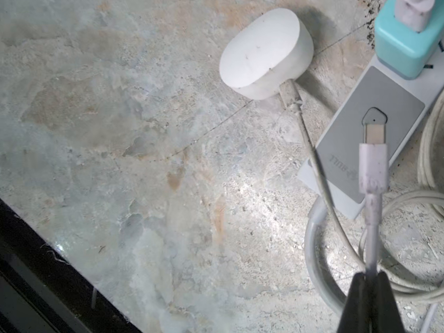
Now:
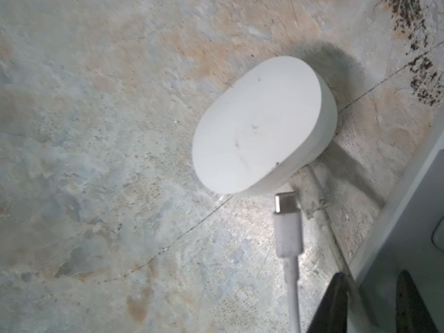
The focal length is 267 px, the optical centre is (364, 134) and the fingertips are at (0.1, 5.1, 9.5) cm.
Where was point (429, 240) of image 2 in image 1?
[360, 122]
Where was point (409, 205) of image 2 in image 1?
[348, 101]
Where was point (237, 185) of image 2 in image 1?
[245, 81]
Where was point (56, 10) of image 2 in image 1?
out of view
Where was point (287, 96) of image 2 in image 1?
[279, 29]
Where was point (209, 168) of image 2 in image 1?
[229, 72]
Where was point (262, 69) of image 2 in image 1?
[266, 16]
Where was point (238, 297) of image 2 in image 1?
[241, 177]
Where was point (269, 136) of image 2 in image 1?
[266, 52]
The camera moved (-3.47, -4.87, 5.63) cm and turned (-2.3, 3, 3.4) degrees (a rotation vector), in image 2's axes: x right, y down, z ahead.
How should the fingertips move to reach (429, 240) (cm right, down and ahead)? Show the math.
Same point in image 1: (360, 122)
Lens distortion: small
With the camera's turn undone = (360, 122) rotated by (2.3, -3, -3.4) degrees = (345, 112)
Shift in y = 112 − 240 = -128 px
Pixels from centre = 112 − 134 = -22 px
Depth = (focal length × move down − pixels from centre × move ahead) ÷ shift = (267 × (-4.87) − (-22) × 5.63) ÷ (-128) = (-1300.29 − (-123.86)) ÷ (-128) = -1176.43 ÷ (-128) = 9.2 cm
Right of the camera ≈ 2.2 cm
Down from the camera ≈ 3.4 cm
Offset = (right, down, depth) − fingertips = (2.2, 3.4, 9.2) − (0.1, 5.1, 9.5) = (2.1, -1.7, -0.3) cm
Between the fingers? maybe
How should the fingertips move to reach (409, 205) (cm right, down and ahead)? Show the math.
Same point in image 1: (348, 101)
Lens distortion: small
With the camera's turn undone = (348, 101) rotated by (2.3, -3, -3.4) degrees = (332, 91)
Shift in y = 91 − 205 = -114 px
Pixels from centre = 91 − 134 = -43 px
Depth = (focal length × move down − pixels from centre × move ahead) ÷ shift = (267 × (-4.87) − (-43) × 5.63) ÷ (-114) = (-1300.29 − (-242.09)) ÷ (-114) = -1058.2 ÷ (-114) = 9.3 cm
Right of the camera ≈ 1.6 cm
Down from the camera ≈ 2.3 cm
Offset = (right, down, depth) − fingertips = (1.6, 2.3, 9.3) − (0.1, 5.1, 9.5) = (1.5, -2.8, -0.2) cm
Between the fingers? no
